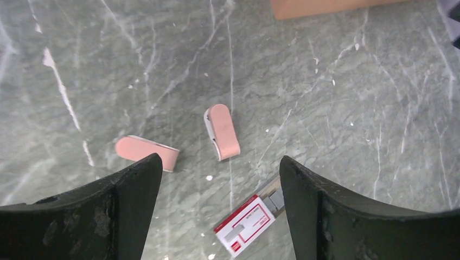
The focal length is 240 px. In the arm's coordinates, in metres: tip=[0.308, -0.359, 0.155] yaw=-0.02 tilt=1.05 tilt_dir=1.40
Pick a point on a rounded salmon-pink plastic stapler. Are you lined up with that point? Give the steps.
Rounded salmon-pink plastic stapler: pixel (217, 117)
Going straight down, the gripper lands at: (195, 161)
Gap right in the image ≈ 0.018 m
Gap up in the image ≈ 0.048 m
Image right, in the arm's axes = (cos(yaw), sin(yaw)) = (cos(-0.02), sin(-0.02)) = (1.000, -0.020)
Image up, in the arm's axes = (-sin(yaw), cos(yaw)) = (0.020, 1.000)
Move = gap right × image right + gap up × image up = 0.018 × (1.000, -0.020) + 0.048 × (0.020, 1.000) = (0.019, 0.048) m
Target = tip + move = (0.308, -0.359) + (0.019, 0.048) = (0.327, -0.311) m
Length of the move = √(0.019² + 0.048²) = 0.052 m
Lined up (within 0.02 m)? 0.052 ≥ 0.02, so no
